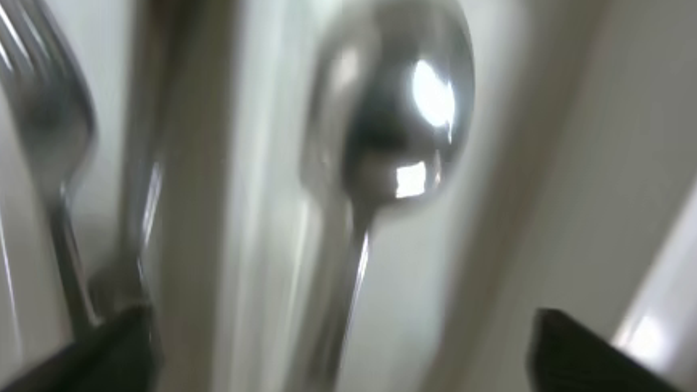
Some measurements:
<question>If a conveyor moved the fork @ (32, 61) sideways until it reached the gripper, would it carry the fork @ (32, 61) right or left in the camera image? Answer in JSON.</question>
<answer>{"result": "right"}</answer>
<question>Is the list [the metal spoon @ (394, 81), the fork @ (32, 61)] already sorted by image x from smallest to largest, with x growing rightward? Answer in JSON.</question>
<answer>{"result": "no"}</answer>
